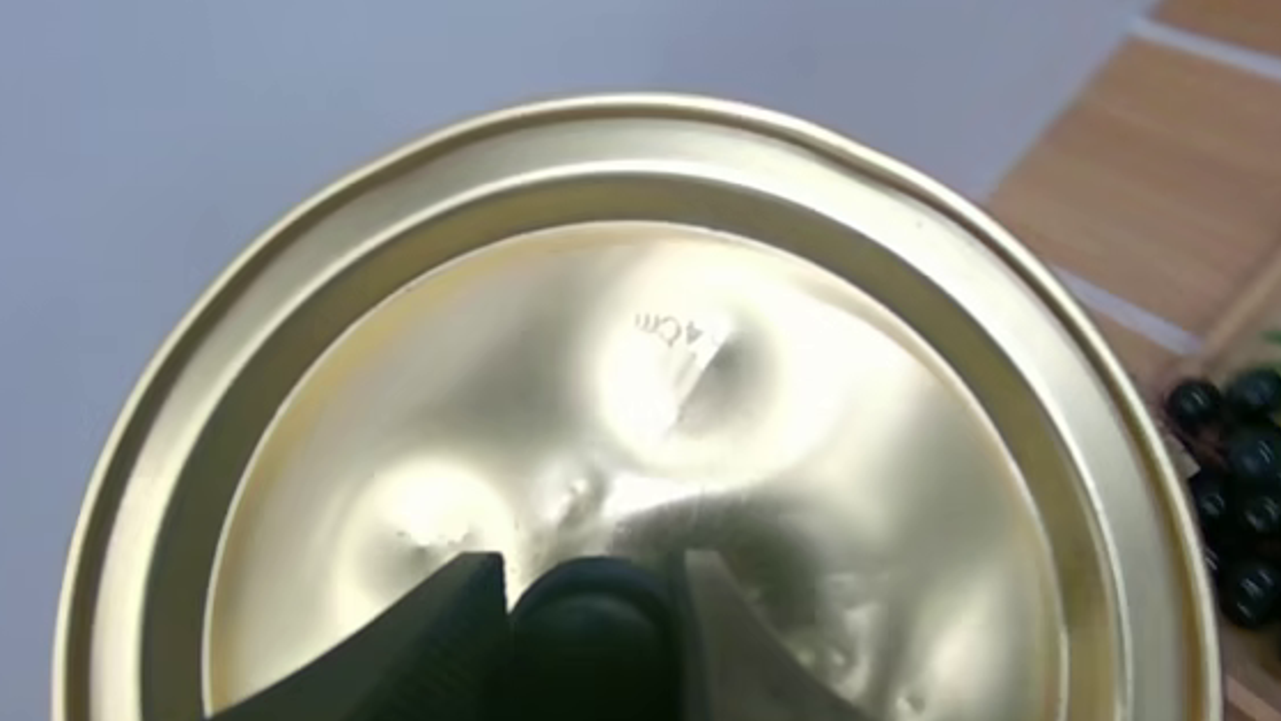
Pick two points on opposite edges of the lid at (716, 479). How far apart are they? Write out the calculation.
True size: about 16.1 cm
Edges: (131, 400), (1195, 545)
Size in pixels = sqrt((1195 - 131)^2 + (545 - 400)^2) = 1074 px
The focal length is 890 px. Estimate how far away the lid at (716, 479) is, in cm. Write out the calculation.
Distance = focal length * true size / size in pixels = 890 * 16.1 / 1074 = 13.3 cm
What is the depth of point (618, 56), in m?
0.303
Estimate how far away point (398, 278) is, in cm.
14.9
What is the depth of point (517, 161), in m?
0.144
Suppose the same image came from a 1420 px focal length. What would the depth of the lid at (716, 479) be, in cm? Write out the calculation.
Distance = focal length * true size / size in pixels = 1420 * 16.1 / 1074 = 21.3 cm
